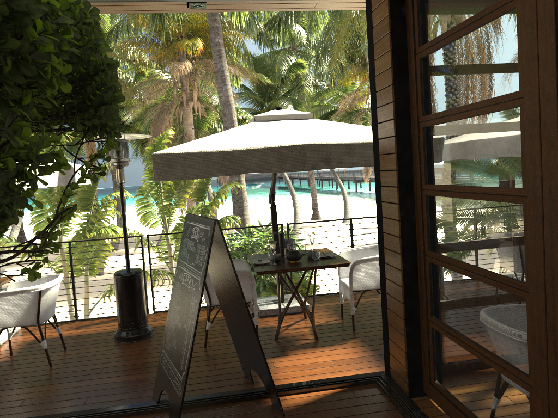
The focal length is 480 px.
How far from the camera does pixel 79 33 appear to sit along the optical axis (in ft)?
3.60

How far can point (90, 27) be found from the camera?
3.38 ft

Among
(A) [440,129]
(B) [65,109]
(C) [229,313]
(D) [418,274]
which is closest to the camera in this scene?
(B) [65,109]

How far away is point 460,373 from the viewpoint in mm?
2962

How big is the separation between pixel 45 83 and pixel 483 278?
8.17 ft

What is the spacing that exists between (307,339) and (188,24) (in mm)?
16248

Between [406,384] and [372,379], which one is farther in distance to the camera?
[372,379]

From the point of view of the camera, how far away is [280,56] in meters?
31.8

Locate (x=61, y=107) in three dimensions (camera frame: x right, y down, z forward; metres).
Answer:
(-0.52, -0.22, 1.16)

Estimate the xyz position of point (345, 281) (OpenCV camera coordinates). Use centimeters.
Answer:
(70, 87, 514)

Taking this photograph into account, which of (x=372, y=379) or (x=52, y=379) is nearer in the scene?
(x=372, y=379)

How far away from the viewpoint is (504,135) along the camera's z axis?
92.6 inches

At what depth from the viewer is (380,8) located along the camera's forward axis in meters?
3.41

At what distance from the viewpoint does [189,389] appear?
381 centimetres

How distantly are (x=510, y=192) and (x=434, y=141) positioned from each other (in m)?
0.82

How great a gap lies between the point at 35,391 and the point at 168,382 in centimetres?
139

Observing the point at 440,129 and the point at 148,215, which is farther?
the point at 148,215

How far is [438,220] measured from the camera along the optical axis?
3095mm

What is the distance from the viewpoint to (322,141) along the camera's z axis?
3932 mm

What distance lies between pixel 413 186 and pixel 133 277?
3094mm

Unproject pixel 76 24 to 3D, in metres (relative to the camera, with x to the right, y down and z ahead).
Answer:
(-0.42, -0.37, 1.01)

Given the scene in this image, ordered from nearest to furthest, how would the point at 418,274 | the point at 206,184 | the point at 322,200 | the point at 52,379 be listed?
the point at 418,274 → the point at 52,379 → the point at 206,184 → the point at 322,200

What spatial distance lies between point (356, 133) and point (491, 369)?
2.24 m
